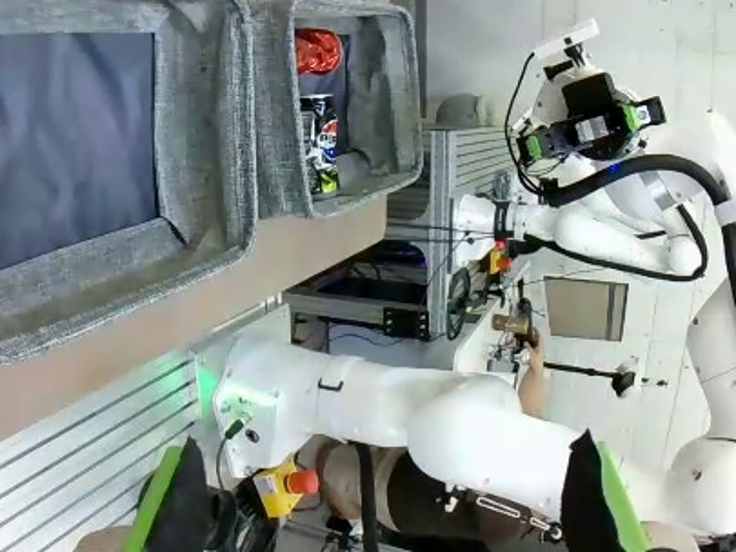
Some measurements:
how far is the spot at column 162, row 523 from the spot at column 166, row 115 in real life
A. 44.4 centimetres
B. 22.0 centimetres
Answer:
A. 44.4 centimetres
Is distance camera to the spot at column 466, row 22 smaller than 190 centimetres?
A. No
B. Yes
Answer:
A. No
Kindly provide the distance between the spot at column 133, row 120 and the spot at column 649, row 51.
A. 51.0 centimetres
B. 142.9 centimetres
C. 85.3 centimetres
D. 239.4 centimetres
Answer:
D. 239.4 centimetres
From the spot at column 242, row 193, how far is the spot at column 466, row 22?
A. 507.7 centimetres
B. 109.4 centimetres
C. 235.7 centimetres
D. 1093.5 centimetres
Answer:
C. 235.7 centimetres
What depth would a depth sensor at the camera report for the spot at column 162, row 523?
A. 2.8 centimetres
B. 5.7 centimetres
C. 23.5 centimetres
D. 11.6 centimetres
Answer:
D. 11.6 centimetres
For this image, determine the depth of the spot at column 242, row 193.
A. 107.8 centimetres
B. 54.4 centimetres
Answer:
B. 54.4 centimetres
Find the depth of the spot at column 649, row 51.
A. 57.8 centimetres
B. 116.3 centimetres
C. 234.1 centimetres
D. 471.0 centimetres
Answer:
C. 234.1 centimetres
